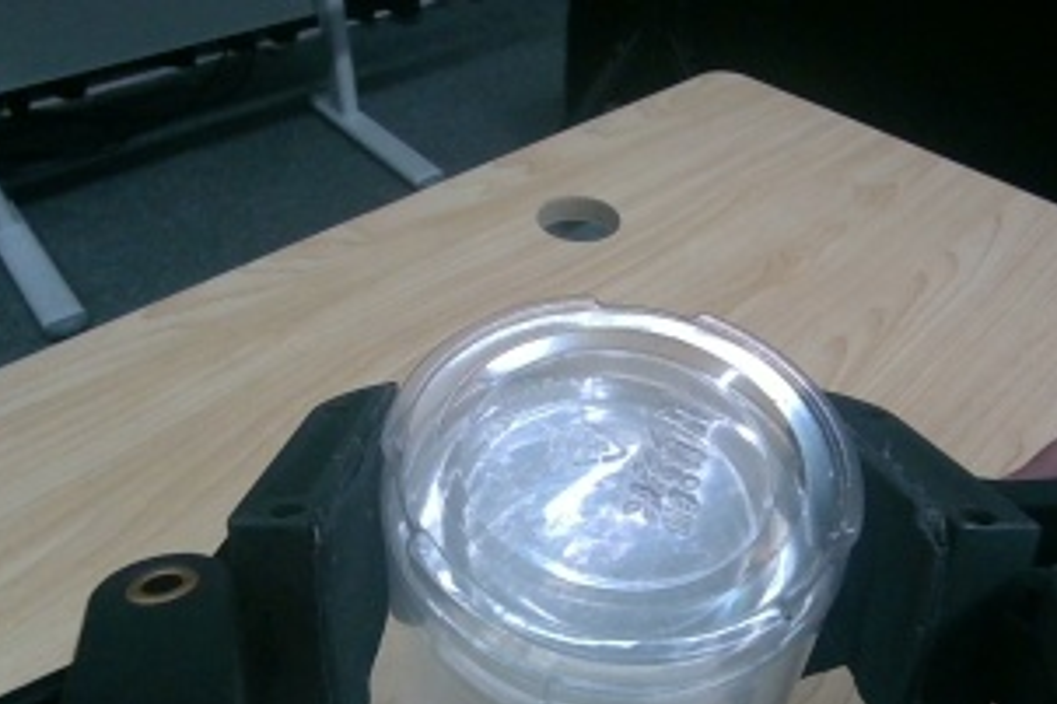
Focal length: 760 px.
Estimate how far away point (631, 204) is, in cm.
47.2
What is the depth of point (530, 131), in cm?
178.5
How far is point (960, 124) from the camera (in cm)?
107.0
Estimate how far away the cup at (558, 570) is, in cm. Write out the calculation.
Actual size ≈ 4.9 cm
Edges: (393, 570), (841, 570)
Apparent size = 841 - 393 = 448 px
Distance = focal length * actual size / apparent size = 760 * 4.9 / 448 = 8.3 cm
